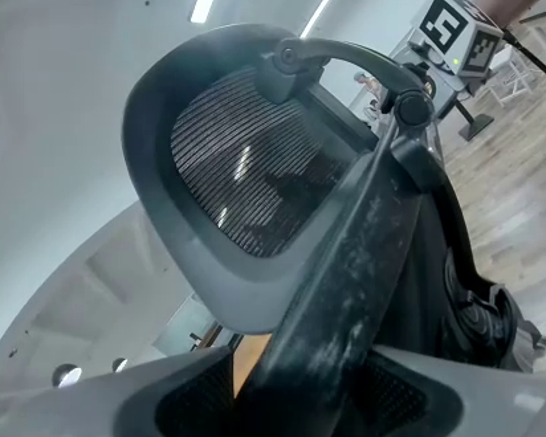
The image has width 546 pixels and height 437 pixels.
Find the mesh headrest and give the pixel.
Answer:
[244, 166]

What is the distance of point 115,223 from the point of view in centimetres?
151.2

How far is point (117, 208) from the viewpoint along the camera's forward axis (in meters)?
1.536

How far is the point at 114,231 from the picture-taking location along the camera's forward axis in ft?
5.023

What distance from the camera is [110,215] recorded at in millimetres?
1478

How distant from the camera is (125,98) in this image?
2084mm

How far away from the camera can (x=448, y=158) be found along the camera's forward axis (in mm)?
1897
